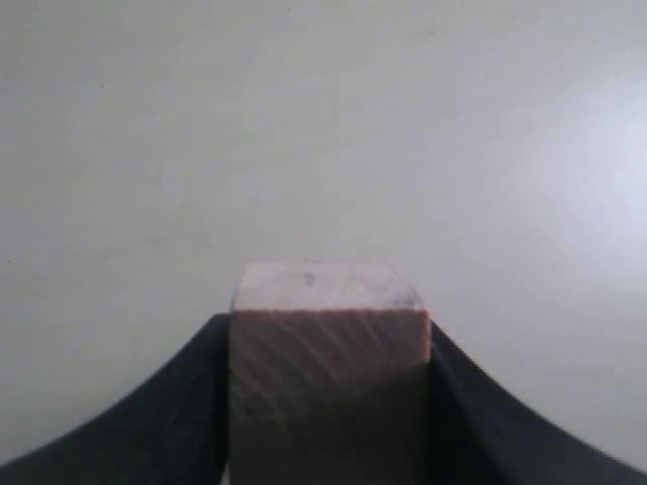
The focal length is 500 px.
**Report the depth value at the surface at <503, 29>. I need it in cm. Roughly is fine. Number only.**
58

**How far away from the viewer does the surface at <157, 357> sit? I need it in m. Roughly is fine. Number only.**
0.41

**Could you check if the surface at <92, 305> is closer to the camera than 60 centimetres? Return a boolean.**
True

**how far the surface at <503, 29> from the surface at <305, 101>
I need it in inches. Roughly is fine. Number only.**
10

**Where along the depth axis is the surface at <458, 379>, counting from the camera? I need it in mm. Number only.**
88

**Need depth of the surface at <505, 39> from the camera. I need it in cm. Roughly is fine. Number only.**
58

